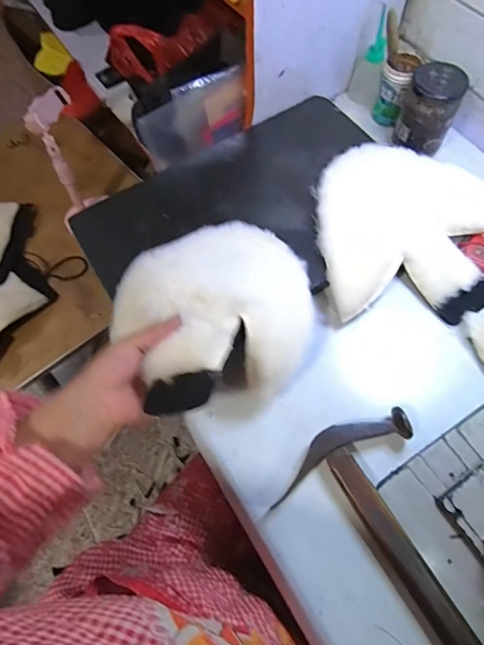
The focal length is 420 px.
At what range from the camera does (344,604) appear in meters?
0.370

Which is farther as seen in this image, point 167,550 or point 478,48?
point 478,48

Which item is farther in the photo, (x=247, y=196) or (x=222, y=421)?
(x=247, y=196)

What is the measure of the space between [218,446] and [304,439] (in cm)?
9.0

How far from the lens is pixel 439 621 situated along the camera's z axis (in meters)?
0.353

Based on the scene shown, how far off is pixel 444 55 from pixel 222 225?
400mm

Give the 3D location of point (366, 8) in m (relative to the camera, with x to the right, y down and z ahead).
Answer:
(0.159, -0.400, 0.536)

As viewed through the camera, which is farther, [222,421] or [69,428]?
[222,421]

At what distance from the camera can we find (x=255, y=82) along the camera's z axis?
53.1 centimetres

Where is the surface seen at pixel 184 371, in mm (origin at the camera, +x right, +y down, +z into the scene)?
(-46, 39, 340)

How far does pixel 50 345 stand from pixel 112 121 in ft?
1.927

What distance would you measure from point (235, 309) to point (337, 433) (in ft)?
0.515

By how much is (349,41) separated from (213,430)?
0.532 meters

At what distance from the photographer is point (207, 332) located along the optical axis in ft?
1.161

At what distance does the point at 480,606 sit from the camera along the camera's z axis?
1.182 feet

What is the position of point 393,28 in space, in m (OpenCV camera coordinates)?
(0.178, -0.346, 0.494)

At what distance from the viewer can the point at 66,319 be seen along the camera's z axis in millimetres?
750

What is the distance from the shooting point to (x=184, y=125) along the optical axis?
55.9 cm

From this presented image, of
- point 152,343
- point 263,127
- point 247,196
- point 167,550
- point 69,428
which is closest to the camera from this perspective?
point 69,428

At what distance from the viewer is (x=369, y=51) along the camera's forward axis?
565 mm

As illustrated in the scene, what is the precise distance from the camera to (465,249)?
49.5 centimetres

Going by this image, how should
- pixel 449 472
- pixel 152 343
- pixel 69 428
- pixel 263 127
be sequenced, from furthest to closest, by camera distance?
pixel 263 127 → pixel 449 472 → pixel 152 343 → pixel 69 428

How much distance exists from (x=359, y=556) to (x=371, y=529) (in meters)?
0.026
